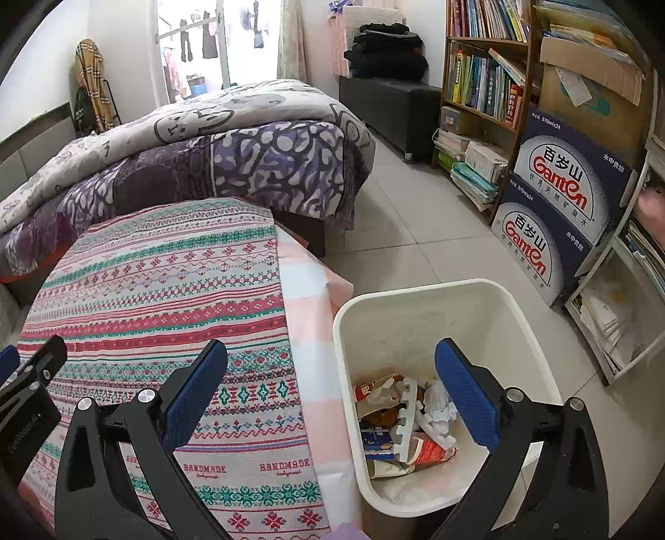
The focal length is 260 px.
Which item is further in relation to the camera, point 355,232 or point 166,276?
point 355,232

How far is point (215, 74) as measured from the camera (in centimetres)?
177.0

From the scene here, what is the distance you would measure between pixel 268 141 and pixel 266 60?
2.248 m

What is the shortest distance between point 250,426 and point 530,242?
811 mm

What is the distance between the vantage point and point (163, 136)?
45.0 cm

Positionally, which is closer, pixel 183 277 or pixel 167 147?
pixel 183 277

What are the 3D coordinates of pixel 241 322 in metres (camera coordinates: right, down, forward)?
(-0.094, 0.053, 0.249)

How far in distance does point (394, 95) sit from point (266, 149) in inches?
36.26

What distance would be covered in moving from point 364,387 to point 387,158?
1.140 metres

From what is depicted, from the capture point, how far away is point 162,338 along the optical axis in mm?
230

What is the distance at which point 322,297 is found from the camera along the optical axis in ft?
0.895

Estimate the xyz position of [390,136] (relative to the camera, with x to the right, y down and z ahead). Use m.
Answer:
(0.307, -0.714, 1.199)

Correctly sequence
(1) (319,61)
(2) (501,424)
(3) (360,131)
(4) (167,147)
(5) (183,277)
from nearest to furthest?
1. (2) (501,424)
2. (5) (183,277)
3. (4) (167,147)
4. (3) (360,131)
5. (1) (319,61)

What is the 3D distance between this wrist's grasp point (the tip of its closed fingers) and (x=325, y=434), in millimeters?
104

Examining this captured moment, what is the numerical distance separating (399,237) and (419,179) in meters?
0.445

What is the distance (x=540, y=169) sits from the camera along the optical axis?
0.506 m

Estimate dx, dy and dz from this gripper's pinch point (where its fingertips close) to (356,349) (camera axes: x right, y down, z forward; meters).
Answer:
(0.029, 0.062, 0.186)

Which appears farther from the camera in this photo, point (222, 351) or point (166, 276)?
point (166, 276)

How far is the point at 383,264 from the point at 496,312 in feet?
1.362

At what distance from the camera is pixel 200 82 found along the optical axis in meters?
1.790

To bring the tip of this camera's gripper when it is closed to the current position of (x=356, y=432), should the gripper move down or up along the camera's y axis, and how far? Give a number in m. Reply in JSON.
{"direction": "down", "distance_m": 0.091}

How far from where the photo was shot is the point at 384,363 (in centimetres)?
36.3

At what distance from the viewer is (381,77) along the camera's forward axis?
4.177ft

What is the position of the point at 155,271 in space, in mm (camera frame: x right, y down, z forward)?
(-243, 1, 292)

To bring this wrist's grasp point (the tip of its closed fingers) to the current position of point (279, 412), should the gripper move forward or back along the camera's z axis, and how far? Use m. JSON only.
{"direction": "forward", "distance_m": 0.057}

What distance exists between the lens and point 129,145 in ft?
1.419

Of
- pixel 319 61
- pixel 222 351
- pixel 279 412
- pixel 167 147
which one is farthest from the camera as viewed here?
pixel 319 61
